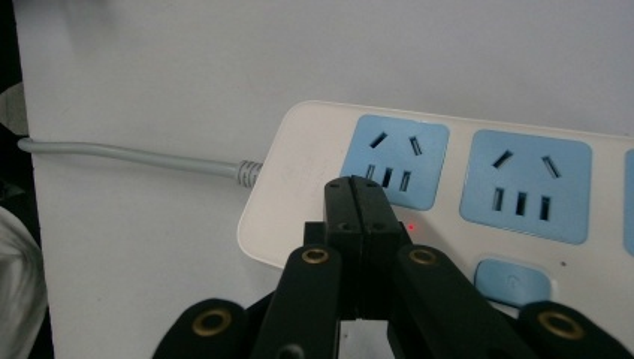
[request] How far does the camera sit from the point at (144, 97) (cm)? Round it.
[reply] Approximately 21 centimetres.
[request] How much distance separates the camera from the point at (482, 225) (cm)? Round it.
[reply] Around 10 centimetres.
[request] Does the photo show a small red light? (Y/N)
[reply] Y
